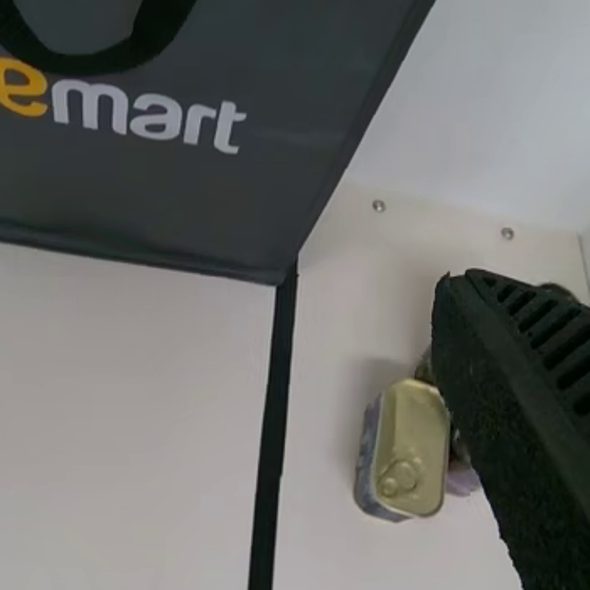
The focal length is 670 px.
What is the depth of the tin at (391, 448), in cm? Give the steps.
Real size ≈ 6.4 cm
Opposite edges: (362, 445), (447, 455)
Size in pixels = √((447 − 362)² + (455 − 445)²) = 86 px
Distance = focal length × real size / size in pixels = 670 × 6.4 / 86 = 49.9 cm
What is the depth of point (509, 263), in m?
0.662
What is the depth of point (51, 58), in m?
0.329
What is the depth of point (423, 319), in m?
0.608
